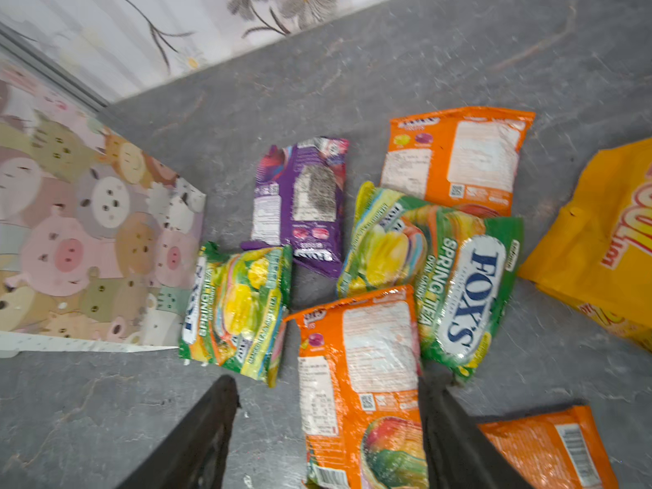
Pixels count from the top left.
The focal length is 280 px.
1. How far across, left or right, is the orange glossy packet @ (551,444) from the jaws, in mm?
The arm's lateral step to align the jaws with the orange glossy packet @ (551,444) is 157 mm to the right.
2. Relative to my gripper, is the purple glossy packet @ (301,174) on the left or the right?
The side of the gripper that the purple glossy packet @ (301,174) is on is the left.
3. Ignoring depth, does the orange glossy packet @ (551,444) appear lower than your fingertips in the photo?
Yes.
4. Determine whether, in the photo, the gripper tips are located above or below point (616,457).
In the photo, the gripper tips are above point (616,457).
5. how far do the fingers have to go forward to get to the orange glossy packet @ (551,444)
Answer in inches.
Counting only the direction the gripper points, the orange glossy packet @ (551,444) is ahead of the jaw tips by 1.8 in.
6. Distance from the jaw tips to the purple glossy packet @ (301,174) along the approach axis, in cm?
Ignoring sideways offset, the purple glossy packet @ (301,174) is ahead of the fingertips along the gripper's pointing direction by 24.9 cm.
